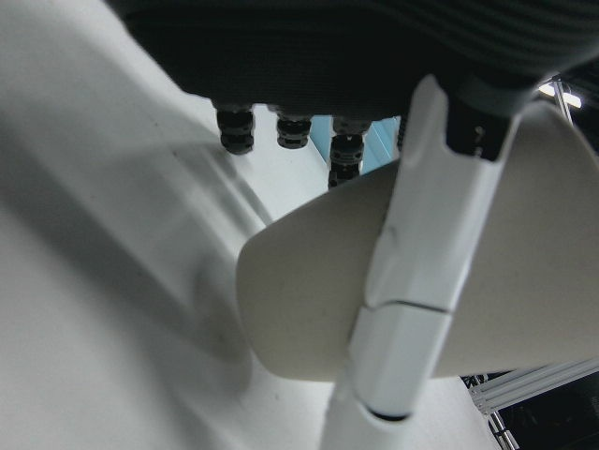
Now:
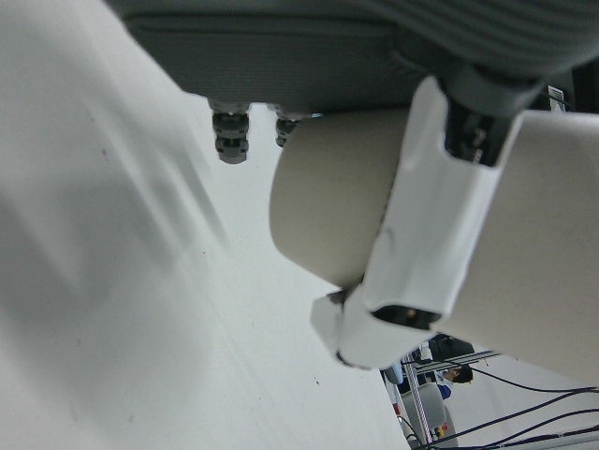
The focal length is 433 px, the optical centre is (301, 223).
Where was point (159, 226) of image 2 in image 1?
[211, 208]
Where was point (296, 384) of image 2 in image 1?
hidden
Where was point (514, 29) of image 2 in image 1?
on the gripper
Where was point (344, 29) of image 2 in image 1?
moved
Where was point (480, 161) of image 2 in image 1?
on the gripper
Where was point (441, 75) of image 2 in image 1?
on the gripper
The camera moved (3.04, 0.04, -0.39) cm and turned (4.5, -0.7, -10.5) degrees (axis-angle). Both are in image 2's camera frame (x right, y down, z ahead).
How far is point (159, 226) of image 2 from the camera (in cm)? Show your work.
In image 1: (211, 208)
Lens distortion: small
Without the rotation = (211, 208) rotated by (-4.5, 0.7, 10.5) degrees = (218, 226)
Shift in x = 218 − 159 = 59 px
Pixels from centre = 218 − 301 = -83 px
Depth = (focal length × move right − pixels from centre × move ahead) ÷ shift = (433 × 3.04 − (-83) × (-0.39)) ÷ 59 = (1316.32 − 32.37) ÷ 59 = 1283.95 ÷ 59 = 21.8 cm
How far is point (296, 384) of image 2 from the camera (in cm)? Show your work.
In image 1: hidden, so can't triangulate
Depth ≈ 34.5 cm
